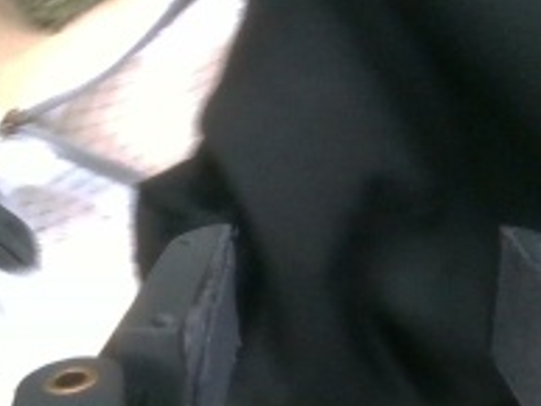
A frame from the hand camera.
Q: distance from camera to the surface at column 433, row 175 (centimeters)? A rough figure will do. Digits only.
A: 16
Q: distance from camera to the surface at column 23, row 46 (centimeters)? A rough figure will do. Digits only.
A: 23
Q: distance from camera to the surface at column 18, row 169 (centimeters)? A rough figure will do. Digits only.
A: 20
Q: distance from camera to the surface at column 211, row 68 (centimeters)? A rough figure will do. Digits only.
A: 21
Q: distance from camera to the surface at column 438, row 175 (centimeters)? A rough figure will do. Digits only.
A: 16
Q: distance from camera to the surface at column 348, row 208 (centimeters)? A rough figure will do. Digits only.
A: 16
